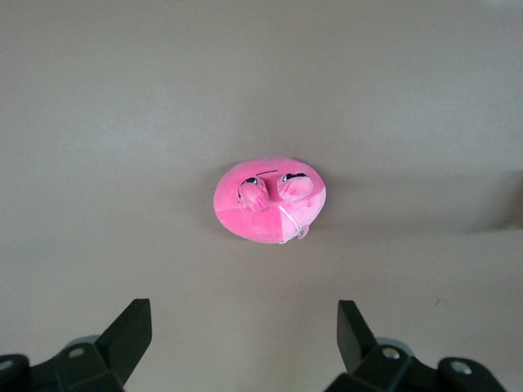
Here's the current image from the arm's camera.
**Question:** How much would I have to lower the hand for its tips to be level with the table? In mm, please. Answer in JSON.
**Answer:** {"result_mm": 463}

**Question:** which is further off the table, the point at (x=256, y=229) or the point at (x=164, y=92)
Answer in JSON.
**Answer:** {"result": "point at (x=256, y=229)"}

